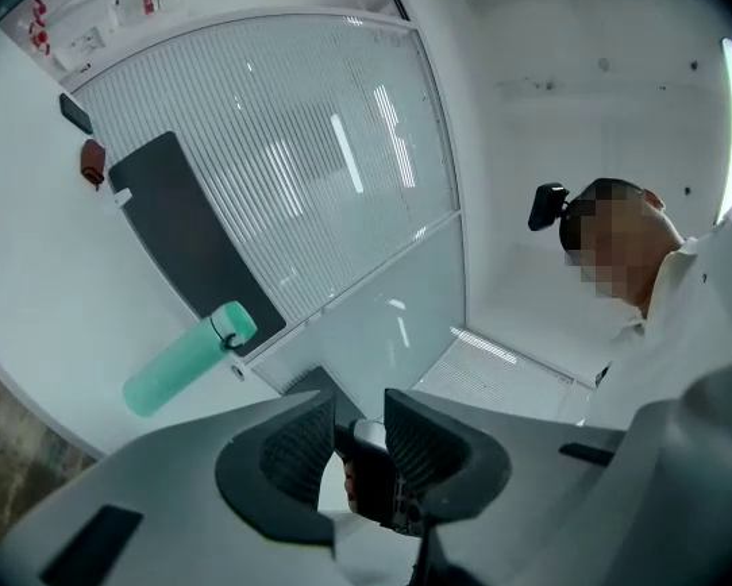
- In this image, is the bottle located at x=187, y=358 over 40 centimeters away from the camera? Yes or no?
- no
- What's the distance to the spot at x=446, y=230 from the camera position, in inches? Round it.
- approximately 53 inches
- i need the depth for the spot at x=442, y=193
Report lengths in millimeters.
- approximately 1213 millimeters
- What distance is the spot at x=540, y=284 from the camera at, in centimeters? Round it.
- approximately 143 centimeters
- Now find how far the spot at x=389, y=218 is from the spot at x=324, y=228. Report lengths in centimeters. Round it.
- approximately 37 centimeters
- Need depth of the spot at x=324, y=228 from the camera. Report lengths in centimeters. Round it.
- approximately 83 centimeters
